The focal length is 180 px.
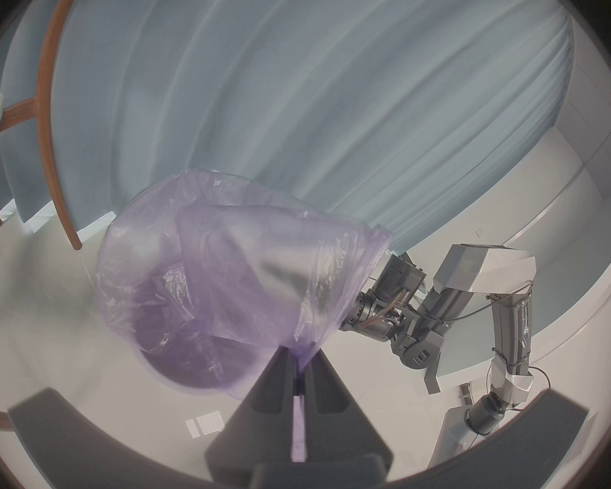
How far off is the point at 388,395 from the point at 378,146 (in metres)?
1.092

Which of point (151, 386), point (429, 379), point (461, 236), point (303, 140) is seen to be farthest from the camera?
point (461, 236)

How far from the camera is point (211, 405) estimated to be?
29.2 cm

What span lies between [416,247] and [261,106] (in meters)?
2.080

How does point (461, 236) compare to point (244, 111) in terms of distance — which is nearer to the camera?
point (244, 111)

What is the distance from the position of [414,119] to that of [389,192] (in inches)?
14.17

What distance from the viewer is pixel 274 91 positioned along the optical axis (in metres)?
0.271

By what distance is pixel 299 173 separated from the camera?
1.657 feet

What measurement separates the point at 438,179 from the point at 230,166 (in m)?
1.001

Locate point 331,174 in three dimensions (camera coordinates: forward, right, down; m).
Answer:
(0.595, 0.090, -0.236)

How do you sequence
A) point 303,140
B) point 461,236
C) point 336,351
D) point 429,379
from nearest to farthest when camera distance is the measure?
point 303,140, point 336,351, point 429,379, point 461,236

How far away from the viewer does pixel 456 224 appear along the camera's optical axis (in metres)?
1.574

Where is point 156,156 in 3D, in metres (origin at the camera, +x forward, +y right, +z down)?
(0.280, -0.304, -0.183)

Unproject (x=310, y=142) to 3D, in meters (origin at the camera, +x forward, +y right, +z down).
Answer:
(0.437, 0.014, -0.267)

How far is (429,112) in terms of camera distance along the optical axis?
431mm

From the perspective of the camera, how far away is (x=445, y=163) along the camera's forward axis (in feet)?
2.313

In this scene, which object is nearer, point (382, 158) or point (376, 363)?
point (382, 158)

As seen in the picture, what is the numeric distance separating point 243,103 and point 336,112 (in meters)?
0.222

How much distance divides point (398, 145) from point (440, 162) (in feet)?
1.252

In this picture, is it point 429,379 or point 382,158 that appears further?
point 429,379

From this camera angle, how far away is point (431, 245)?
176.2cm

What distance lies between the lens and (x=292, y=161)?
0.482m

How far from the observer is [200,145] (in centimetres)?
32.6
